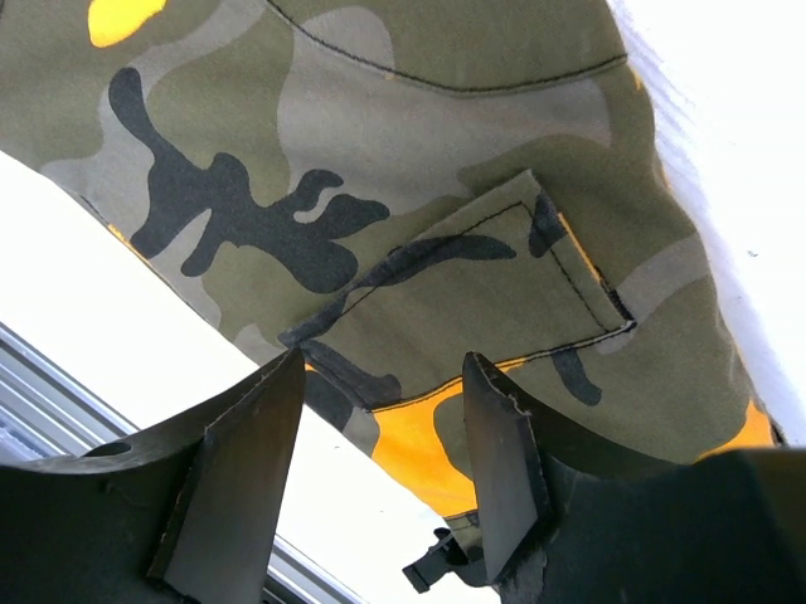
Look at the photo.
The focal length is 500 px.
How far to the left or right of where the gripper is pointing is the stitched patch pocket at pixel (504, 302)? Should be 3.9 cm to the right.
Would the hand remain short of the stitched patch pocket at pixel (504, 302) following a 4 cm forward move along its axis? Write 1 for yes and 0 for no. 0
